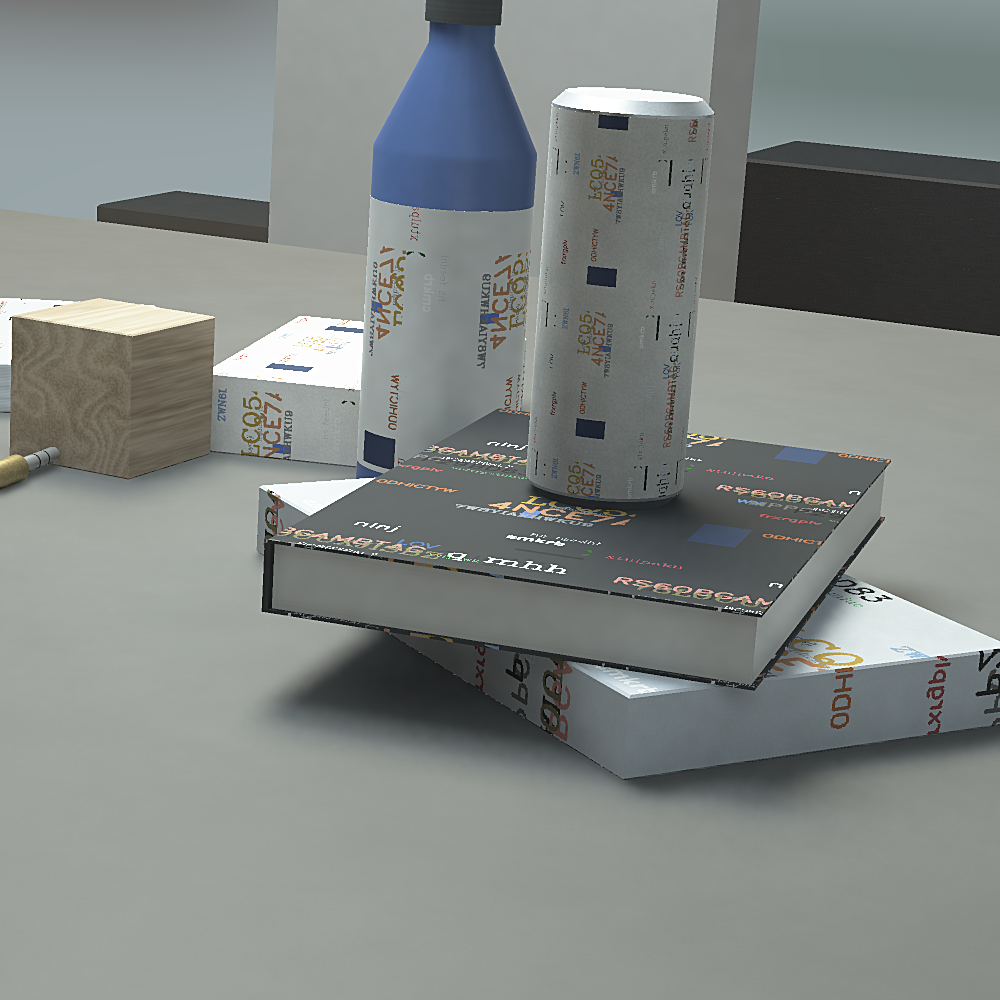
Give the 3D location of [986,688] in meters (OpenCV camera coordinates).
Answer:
(0.152, 0.059, 0.773)

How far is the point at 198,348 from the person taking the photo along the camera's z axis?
3.430 ft

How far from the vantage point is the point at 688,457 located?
90.1 centimetres

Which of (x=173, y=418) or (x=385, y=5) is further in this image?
(x=385, y=5)

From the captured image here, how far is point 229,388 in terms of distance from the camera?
3.488ft

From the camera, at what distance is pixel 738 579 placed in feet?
2.442

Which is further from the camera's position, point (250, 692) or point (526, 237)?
point (526, 237)

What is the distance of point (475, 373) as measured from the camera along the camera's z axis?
38.44 inches

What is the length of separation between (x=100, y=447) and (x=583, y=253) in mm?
299

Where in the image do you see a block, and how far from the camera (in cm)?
(112, 386), 101.0 cm

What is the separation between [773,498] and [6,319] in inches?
19.95

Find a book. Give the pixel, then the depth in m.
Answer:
(586, 568), 0.745 m

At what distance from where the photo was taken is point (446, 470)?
85.6 cm

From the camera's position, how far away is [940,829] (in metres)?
0.689

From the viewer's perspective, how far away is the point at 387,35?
226.7 cm

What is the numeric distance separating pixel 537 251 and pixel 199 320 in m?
1.231

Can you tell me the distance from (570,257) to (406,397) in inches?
7.61

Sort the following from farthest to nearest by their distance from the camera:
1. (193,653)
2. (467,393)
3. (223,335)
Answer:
(223,335) → (467,393) → (193,653)

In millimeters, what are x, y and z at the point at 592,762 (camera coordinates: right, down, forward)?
(27, 77, 724)
